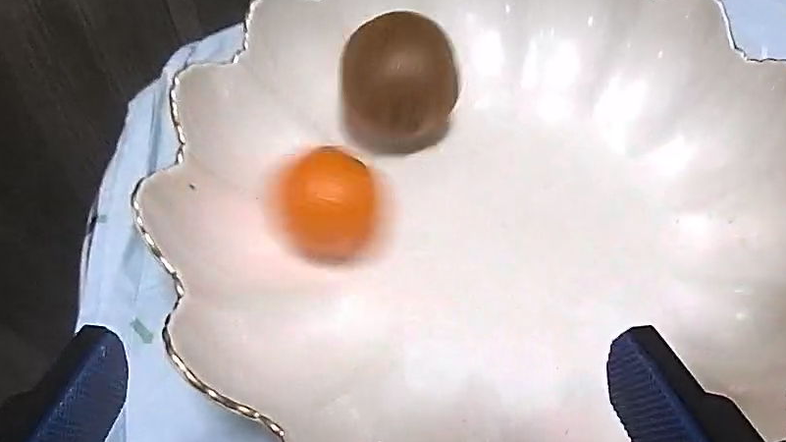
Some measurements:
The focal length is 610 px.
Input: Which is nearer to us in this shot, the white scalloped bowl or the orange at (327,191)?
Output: The orange.
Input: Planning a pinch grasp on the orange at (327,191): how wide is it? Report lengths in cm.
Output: About 4.1 centimetres.
